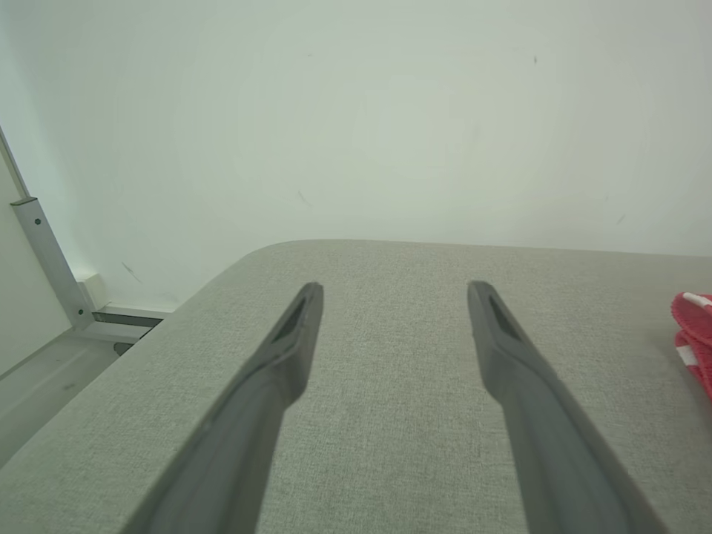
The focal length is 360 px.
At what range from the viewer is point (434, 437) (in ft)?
0.775

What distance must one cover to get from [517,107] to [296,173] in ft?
1.358

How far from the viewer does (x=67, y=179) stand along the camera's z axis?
0.889m

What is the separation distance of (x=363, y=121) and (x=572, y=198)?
0.395 meters

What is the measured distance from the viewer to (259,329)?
0.360m

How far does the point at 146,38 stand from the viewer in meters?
0.702

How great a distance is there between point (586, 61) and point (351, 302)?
0.523 meters

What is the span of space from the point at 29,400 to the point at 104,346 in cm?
19.5

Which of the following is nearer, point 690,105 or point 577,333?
point 577,333

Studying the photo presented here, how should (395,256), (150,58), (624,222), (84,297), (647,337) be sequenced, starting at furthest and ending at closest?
(84,297) > (150,58) > (624,222) > (395,256) > (647,337)

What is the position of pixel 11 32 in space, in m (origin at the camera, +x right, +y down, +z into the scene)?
(-0.705, -0.482, 0.772)

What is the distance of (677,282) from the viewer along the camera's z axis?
365 mm

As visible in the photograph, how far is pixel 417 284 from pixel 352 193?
0.355 m

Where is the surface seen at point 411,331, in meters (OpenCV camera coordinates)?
(0.051, 0.059, 0.326)

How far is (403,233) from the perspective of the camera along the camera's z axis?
0.716 metres

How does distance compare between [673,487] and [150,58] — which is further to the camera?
[150,58]

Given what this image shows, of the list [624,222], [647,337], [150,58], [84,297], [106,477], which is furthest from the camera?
[84,297]

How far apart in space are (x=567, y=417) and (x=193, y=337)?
0.368 metres

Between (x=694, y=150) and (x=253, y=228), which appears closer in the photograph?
(x=694, y=150)

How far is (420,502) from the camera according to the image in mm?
204

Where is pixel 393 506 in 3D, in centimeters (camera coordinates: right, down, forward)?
(2.2, 14.2, 20.4)

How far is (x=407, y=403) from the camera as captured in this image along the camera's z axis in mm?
261

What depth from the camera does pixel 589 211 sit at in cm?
60.9
